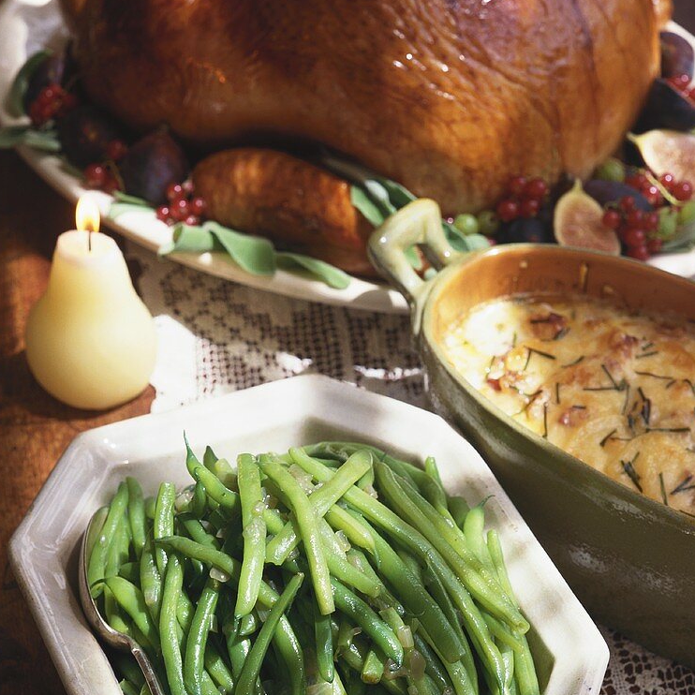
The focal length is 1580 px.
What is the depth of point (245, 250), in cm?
89.4
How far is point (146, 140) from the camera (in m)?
0.93
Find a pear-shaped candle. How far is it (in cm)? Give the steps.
Position in the image: (90, 321)
Opposite edges: (84, 196), (96, 408)
Size in the image = √((96 − 84)² + (408 − 196)²) = 212 px
True size ≈ 11.0 cm
Distance = focal length × true size ÷ size in the image = 1580 × 11.0 ÷ 212 = 82.0 cm
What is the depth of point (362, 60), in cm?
87.3
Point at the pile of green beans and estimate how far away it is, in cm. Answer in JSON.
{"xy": [317, 630], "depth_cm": 66.0}
